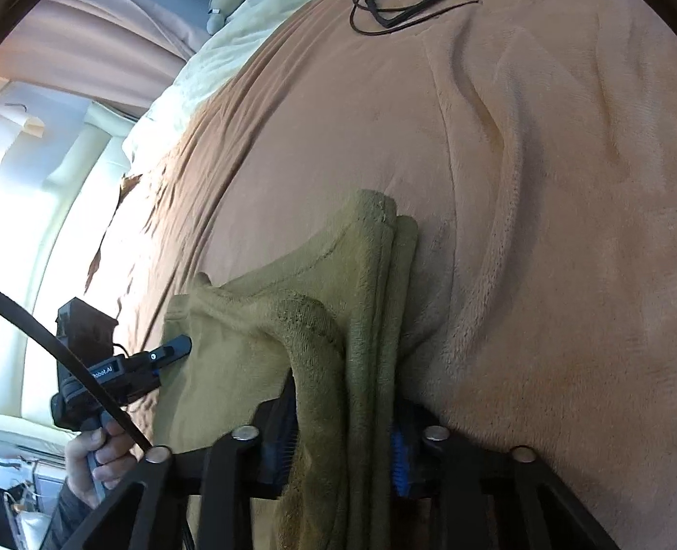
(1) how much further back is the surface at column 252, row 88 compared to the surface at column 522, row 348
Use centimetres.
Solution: about 34.9cm
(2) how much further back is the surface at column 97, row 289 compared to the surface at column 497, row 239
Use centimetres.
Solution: about 68.3cm
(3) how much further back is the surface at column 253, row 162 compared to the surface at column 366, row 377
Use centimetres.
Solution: about 21.9cm
